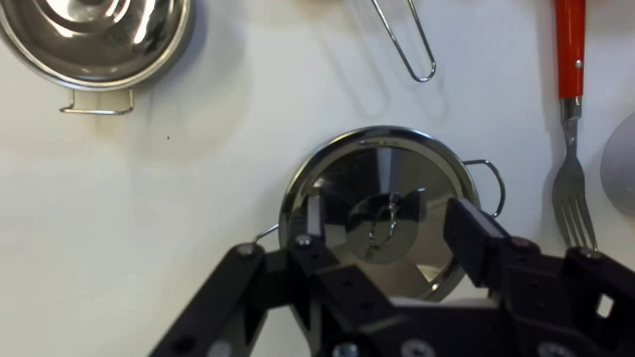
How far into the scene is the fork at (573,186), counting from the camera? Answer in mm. The camera is 243 millimetres from the fork at (573,186).
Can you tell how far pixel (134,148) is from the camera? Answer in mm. Around 231 millimetres.
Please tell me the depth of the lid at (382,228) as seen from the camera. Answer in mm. It's about 187 millimetres away.
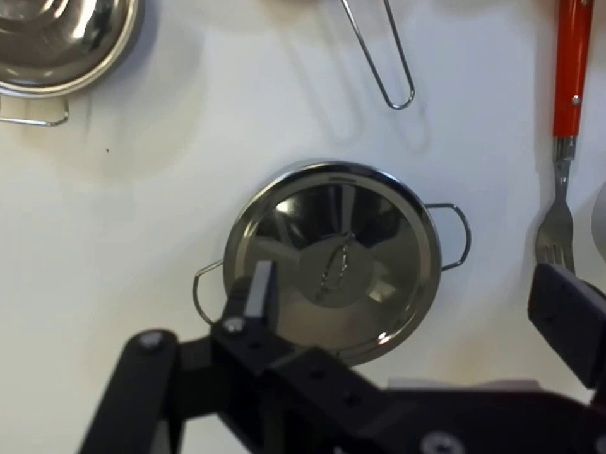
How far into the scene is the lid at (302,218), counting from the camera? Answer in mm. The camera is 220 millimetres from the lid at (302,218).
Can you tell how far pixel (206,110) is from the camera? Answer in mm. Around 255 millimetres.
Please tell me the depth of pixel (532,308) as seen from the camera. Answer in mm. It's about 159 millimetres away.
